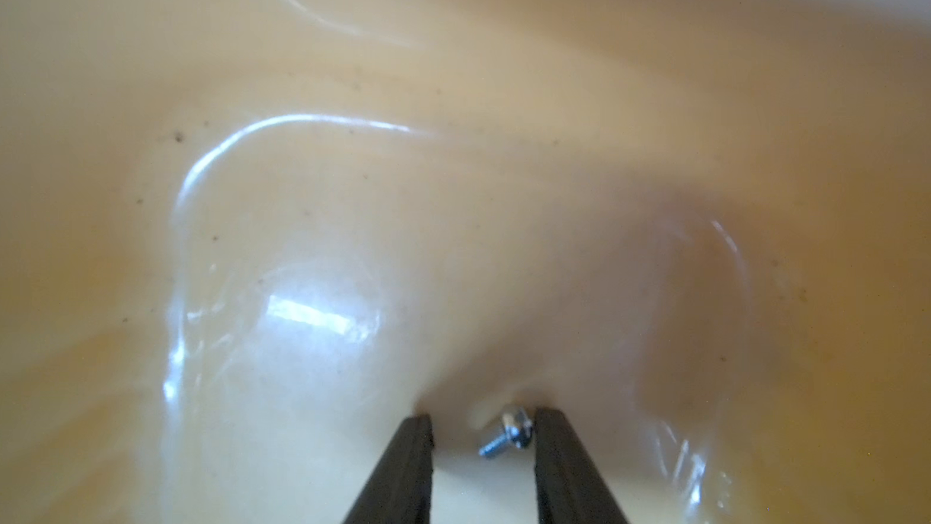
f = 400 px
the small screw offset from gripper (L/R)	0.006 meters to the right.
